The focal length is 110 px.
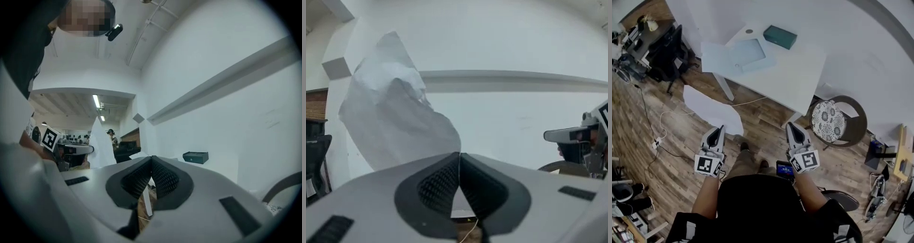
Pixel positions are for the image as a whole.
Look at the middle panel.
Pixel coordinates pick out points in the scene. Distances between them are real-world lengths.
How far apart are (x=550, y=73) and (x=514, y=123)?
2.072ft

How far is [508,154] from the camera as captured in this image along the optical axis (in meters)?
1.015

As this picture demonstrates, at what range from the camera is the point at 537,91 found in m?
1.009

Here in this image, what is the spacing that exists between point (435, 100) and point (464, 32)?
2.303 feet

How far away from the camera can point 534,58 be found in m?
0.854

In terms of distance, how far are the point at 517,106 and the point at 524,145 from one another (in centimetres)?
37.6

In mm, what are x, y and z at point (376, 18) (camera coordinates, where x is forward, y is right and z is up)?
(811, -967, 1153)

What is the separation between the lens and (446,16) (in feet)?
2.736

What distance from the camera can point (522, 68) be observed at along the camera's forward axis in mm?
852

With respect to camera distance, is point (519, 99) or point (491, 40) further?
point (519, 99)

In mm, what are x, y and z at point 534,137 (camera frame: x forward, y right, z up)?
(1015, 763, -185)

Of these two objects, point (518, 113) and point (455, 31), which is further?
point (518, 113)

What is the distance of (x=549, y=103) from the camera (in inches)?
39.92

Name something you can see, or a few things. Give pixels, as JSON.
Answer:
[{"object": "crumpled sheet", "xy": [393, 109]}]

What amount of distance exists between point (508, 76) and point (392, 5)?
5.336 ft

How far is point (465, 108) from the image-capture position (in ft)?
3.293

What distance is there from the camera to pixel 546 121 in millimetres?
1016
